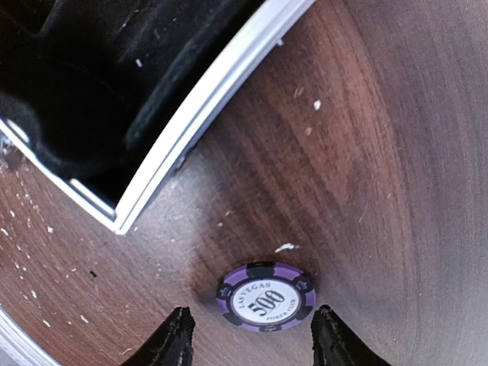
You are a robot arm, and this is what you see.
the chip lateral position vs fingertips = right: 0.6 cm
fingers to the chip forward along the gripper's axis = 0.5 cm
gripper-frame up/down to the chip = up: 0.8 cm
